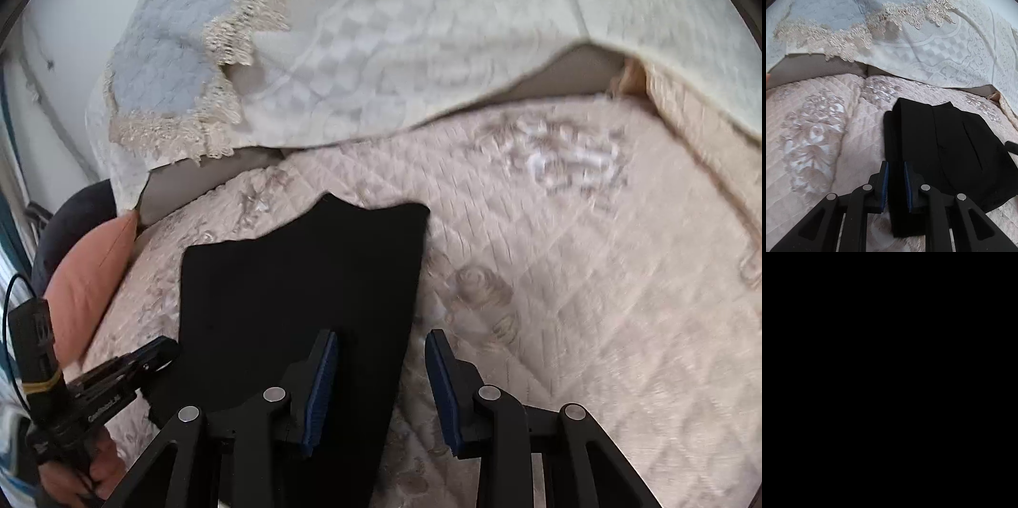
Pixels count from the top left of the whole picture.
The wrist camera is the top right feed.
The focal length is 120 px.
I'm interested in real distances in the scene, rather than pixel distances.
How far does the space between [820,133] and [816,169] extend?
2.67 inches

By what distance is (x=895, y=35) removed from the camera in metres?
0.28

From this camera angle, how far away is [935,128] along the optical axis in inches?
6.02

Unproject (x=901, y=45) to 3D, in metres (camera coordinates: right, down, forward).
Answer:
(0.027, -0.243, 0.301)

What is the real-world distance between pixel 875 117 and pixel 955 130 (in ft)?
0.46

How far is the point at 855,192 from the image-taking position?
6.7 centimetres

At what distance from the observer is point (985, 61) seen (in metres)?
0.30

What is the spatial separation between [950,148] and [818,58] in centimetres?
42.8

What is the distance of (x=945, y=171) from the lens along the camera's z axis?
0.12 meters

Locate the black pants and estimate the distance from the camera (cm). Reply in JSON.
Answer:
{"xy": [946, 147], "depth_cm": 14.1}

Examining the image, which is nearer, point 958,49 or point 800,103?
point 800,103

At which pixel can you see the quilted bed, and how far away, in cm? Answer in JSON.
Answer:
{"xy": [809, 147], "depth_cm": 15.7}

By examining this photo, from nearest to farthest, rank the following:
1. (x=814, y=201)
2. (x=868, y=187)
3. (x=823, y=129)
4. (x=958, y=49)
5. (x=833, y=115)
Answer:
(x=868, y=187)
(x=814, y=201)
(x=823, y=129)
(x=833, y=115)
(x=958, y=49)

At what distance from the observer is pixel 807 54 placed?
26.7 centimetres

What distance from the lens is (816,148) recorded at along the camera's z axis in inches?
6.37

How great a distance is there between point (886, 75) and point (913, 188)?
37.0cm

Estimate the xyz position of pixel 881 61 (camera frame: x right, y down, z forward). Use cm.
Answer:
(-3.3, -20.3, 33.3)

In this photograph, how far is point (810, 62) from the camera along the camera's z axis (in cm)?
28.9

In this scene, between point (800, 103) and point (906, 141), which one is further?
point (800, 103)
